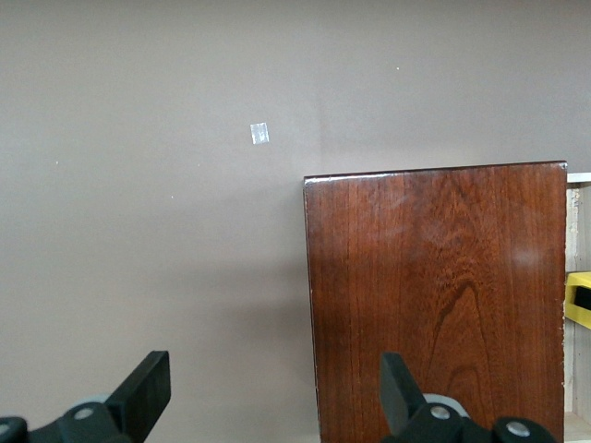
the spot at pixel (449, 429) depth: 3.8 in
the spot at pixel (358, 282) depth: 13.8 in
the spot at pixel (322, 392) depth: 14.3 in
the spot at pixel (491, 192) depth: 13.5 in
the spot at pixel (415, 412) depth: 4.3 in
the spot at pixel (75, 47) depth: 20.7 in
